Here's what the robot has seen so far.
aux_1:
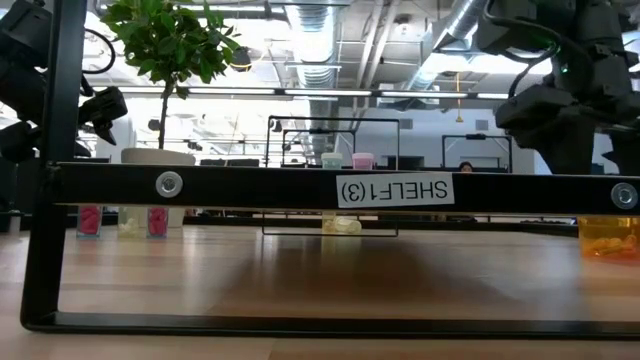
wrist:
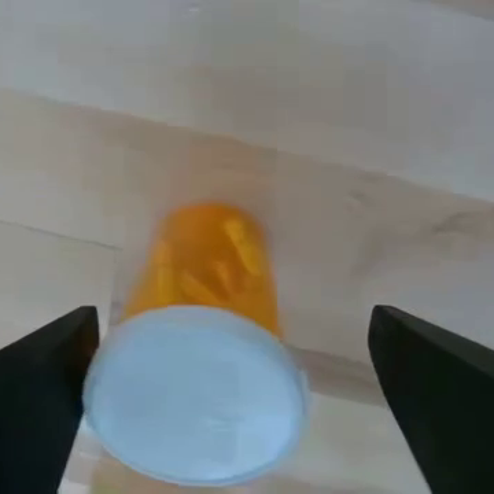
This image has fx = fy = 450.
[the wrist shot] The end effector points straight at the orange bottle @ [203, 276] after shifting 0.8 cm left and 1.4 cm up.
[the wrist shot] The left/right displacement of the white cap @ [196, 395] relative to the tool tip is 1.0 cm left.
